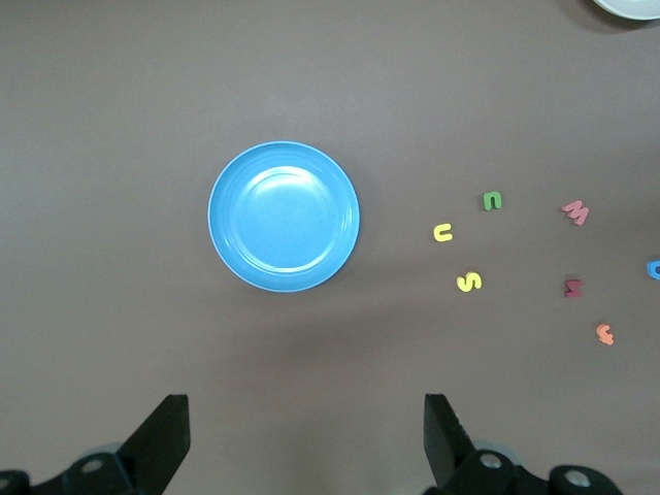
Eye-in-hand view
In this image, the depth of point 134,198 is roughly 53.7 cm.
The actual distance between point 171,410 and the blue plate at 283,216 is close to 41.6 cm.
The picture puts point 197,452 at a depth of 59.6 cm.
